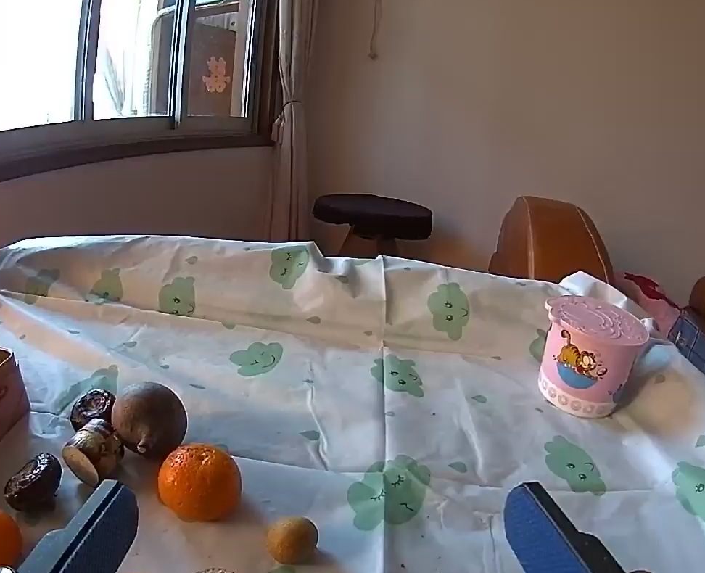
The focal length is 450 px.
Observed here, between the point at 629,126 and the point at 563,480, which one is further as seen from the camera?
the point at 629,126

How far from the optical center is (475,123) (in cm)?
229.9

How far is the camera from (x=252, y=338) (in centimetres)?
41.9

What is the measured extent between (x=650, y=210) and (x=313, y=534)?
2.580m

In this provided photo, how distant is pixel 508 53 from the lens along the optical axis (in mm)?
2116

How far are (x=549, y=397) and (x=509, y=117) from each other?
87.92 inches

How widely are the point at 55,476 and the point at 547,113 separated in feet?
8.339

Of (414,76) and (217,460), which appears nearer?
(217,460)

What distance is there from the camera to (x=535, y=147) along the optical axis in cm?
222.2

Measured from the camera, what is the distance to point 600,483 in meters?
0.269

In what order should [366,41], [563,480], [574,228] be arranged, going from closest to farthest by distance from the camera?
[563,480] < [574,228] < [366,41]

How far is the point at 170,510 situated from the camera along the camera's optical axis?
212mm

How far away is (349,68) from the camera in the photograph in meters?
2.425

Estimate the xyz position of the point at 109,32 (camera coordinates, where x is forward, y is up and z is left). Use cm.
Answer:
(133.2, 103.1, 89.3)

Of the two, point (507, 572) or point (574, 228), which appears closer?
point (507, 572)

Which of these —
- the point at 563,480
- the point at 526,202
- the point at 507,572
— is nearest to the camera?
the point at 507,572

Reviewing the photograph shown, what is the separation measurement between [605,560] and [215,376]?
32.8 centimetres

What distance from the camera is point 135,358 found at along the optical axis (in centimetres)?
35.8

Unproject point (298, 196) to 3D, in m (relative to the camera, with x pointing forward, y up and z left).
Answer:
(2.456, 0.506, 0.295)

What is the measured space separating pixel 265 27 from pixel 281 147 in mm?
715

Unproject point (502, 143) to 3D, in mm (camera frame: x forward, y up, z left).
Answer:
(2284, 804, -825)

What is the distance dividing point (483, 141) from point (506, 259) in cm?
96.2

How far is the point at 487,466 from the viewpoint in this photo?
282mm
